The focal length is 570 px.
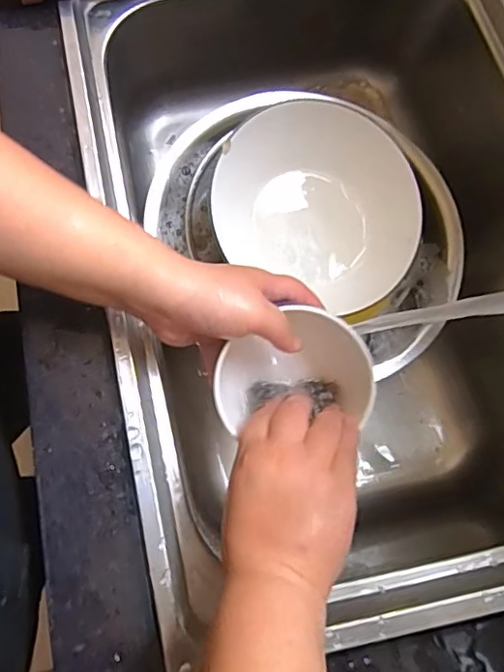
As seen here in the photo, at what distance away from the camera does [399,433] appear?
24.61 inches

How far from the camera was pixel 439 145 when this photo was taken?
0.728m

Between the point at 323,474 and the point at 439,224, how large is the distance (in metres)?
0.316

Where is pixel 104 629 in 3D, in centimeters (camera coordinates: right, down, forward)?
(-10.0, 18.8, 41.1)

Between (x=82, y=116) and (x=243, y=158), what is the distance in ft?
0.496

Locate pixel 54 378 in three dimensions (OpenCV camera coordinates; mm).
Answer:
(-149, 31, 428)

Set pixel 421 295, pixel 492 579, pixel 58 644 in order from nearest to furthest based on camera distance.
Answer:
pixel 58 644
pixel 492 579
pixel 421 295

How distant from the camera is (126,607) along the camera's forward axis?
0.416 metres

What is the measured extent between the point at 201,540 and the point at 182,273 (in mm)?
199

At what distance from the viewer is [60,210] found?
12.62 inches

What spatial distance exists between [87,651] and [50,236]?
0.273 metres

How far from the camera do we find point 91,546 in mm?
416

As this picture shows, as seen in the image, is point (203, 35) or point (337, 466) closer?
point (337, 466)

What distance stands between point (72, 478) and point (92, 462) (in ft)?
0.059

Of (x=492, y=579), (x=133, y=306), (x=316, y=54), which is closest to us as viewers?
(x=133, y=306)

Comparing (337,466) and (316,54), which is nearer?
(337,466)

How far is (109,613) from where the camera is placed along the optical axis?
413 mm

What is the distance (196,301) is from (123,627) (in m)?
0.224

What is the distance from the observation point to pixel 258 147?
1.699ft

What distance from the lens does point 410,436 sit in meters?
0.628

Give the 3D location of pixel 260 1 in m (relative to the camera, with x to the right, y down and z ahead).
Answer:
(0.012, -0.352, 0.553)

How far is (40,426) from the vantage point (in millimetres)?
421

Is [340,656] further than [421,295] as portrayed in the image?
No
